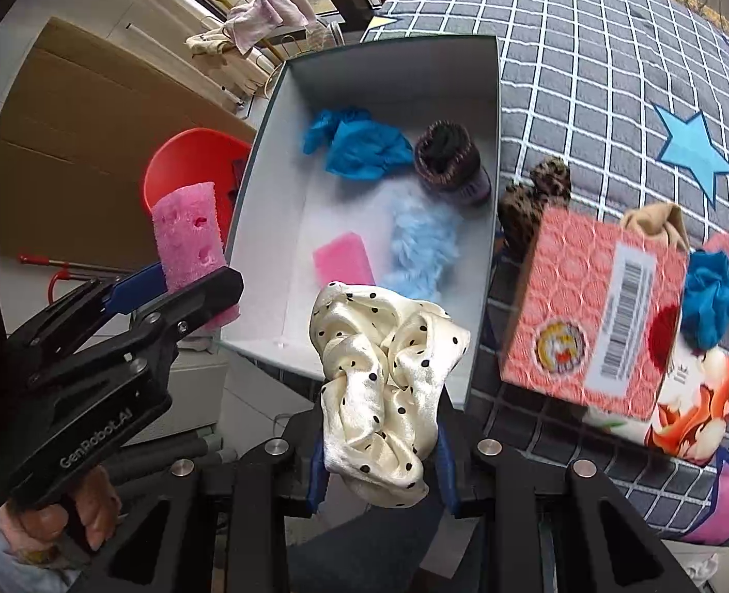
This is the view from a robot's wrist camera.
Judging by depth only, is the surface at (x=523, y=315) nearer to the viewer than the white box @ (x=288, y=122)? yes
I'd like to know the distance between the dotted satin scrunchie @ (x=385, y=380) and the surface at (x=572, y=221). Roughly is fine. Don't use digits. one hundred millimetres
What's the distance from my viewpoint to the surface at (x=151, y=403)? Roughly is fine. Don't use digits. eighty-one millimetres
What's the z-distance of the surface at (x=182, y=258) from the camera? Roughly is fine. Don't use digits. one hundred thirty-two millimetres
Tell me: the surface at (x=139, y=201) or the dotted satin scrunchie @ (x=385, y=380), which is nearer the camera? the dotted satin scrunchie @ (x=385, y=380)
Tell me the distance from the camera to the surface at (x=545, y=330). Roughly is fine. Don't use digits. one hundred eleven millimetres
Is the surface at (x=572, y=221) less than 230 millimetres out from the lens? yes
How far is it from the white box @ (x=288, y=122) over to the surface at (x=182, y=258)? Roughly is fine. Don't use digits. two hundred fourteen millimetres
